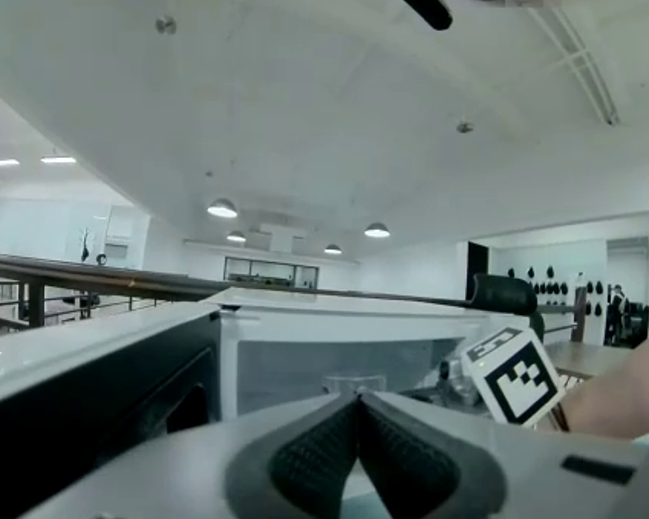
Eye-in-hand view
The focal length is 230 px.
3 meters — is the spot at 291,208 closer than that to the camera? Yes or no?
no
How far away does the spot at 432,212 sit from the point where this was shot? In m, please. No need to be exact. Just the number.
4.7
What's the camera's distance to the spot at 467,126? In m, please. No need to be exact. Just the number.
2.0
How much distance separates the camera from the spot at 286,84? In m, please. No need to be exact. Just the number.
2.7
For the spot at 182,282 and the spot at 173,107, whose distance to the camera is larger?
spot at 173,107
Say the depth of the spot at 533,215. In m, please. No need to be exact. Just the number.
2.6
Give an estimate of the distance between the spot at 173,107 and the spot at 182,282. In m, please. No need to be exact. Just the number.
3.8
